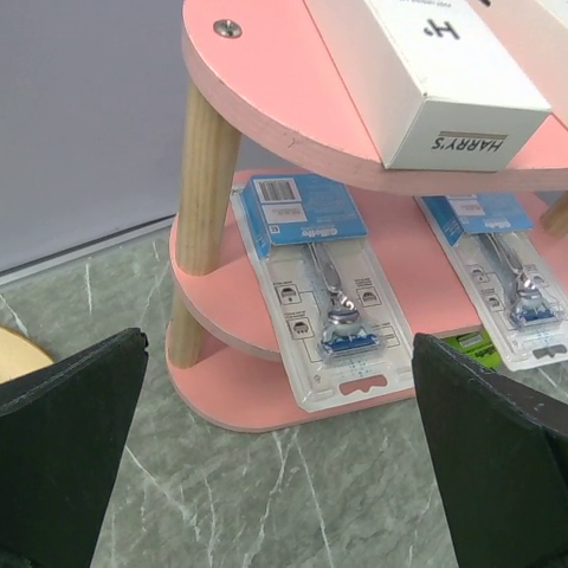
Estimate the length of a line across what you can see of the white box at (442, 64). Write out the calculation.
Physical size ≈ 6.3 cm
Edges: (357, 107), (496, 39)
Apparent size = √((496 − 357)² + (107 − 39)²) = 155 px
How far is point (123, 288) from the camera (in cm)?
52.5
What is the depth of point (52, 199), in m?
0.472
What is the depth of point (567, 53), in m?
0.226
